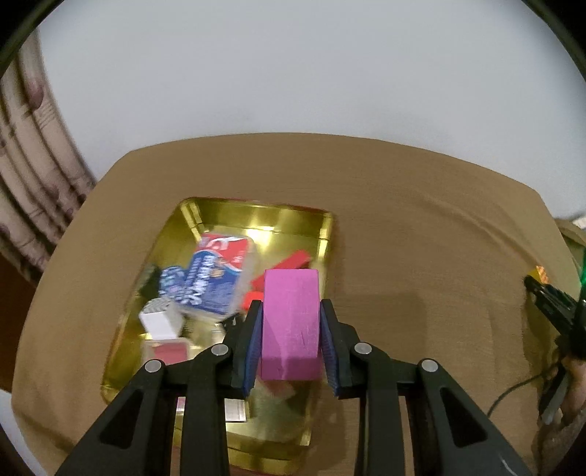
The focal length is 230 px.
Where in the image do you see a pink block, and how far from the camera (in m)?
(290,322), 0.111 m

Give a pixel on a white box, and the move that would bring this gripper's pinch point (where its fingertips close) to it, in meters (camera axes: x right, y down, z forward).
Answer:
(161, 320), offset (-0.119, 0.033, 0.046)

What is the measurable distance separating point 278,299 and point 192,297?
0.115 metres

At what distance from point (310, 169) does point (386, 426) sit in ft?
1.212

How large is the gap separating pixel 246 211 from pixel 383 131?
0.360 m

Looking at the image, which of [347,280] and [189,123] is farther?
[189,123]

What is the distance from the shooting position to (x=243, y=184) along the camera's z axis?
1.134 ft

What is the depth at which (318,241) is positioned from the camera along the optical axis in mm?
265

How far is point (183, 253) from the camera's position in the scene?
26.0 centimetres

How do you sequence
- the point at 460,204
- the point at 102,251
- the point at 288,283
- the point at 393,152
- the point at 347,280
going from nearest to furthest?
1. the point at 288,283
2. the point at 347,280
3. the point at 102,251
4. the point at 460,204
5. the point at 393,152

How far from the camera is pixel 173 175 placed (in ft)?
1.245

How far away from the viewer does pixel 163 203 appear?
13.02 inches

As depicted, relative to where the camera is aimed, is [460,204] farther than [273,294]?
Yes

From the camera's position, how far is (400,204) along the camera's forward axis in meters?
0.312

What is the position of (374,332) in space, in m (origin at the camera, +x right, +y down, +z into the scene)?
(0.083, 0.086, 0.207)

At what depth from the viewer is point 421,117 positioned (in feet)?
1.177

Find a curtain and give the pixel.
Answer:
(33,183)

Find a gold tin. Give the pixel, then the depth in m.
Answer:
[256,216], 0.257 m

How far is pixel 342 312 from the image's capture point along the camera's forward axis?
221mm

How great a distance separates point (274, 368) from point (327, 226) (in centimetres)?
17.3

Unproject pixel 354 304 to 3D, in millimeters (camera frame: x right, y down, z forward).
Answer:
(66, 60, 226)
